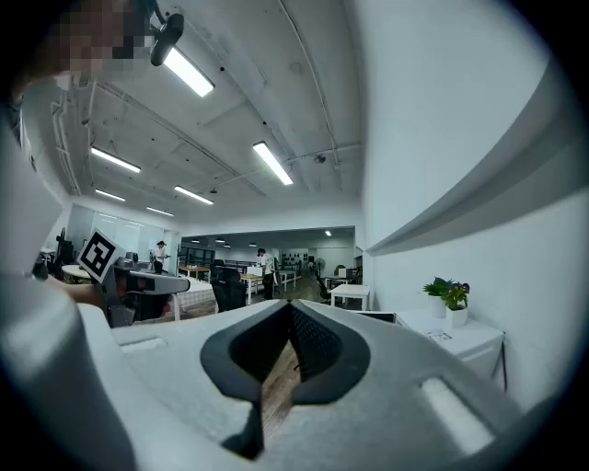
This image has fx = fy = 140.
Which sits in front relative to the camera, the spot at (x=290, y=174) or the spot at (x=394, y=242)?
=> the spot at (x=394, y=242)
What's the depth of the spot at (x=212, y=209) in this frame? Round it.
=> 17 feet
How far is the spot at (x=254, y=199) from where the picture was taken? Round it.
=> 15 feet
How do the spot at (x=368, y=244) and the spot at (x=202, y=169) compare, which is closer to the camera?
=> the spot at (x=368, y=244)
